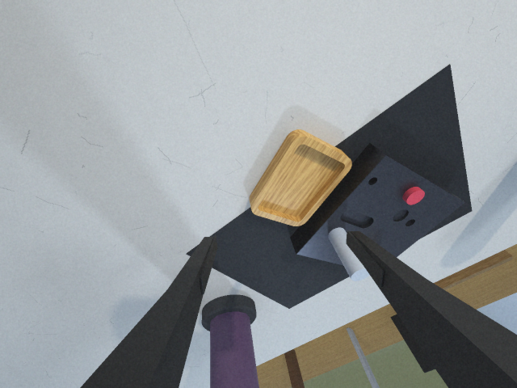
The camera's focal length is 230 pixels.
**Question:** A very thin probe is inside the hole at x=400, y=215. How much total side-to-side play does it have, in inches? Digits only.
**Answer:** 0.8

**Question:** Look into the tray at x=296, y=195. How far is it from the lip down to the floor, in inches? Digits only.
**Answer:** 0.4

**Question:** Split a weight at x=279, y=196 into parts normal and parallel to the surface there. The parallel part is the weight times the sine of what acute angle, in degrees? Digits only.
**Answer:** 0

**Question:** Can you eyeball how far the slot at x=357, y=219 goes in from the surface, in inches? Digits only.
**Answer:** 0.2

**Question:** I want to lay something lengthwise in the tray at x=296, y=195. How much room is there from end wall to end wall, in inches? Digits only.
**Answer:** 3.3

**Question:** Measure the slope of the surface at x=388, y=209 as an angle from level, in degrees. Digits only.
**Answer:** 0

